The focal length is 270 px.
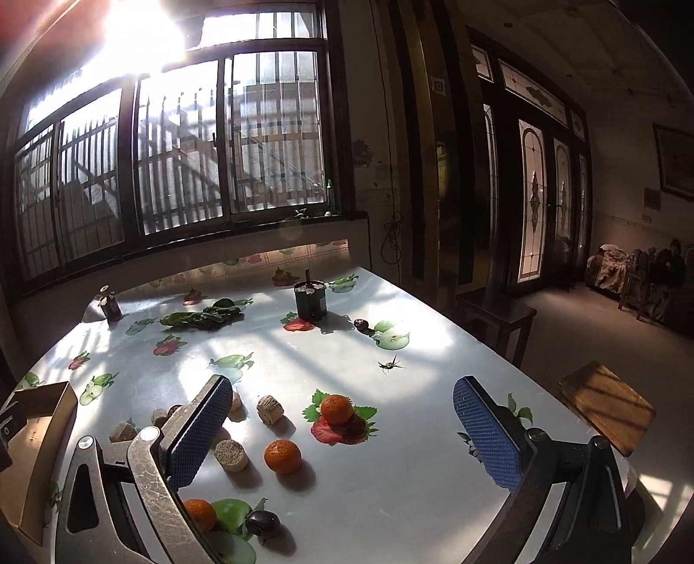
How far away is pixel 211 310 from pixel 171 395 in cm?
23.9

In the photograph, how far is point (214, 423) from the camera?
85 millimetres

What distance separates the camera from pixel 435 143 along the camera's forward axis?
1105mm

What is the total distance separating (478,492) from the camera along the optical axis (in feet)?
0.519

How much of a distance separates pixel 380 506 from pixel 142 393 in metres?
0.356

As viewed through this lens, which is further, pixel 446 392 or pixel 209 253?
pixel 209 253

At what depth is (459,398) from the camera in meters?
0.103

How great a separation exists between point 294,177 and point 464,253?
41.66 inches

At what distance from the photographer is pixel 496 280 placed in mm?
2112

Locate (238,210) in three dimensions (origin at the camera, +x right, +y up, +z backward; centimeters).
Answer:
(-58.8, 50.4, -136.4)

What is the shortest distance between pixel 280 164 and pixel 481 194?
3.772ft

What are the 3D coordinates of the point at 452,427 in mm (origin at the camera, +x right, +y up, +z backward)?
(112, -131, -233)

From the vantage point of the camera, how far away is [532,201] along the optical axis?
202.9 cm

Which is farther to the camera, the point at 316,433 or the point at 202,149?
the point at 202,149

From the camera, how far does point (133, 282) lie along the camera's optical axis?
3.728 feet

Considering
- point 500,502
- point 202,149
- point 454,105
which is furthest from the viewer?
point 202,149

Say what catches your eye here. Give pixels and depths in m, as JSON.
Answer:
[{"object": "printed strawberry", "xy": [327, 432], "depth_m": 0.250}, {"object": "small dark pot", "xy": [310, 302], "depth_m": 0.487}, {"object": "dark plum", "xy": [263, 522], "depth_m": 0.140}]

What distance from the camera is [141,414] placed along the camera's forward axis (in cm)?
25.7
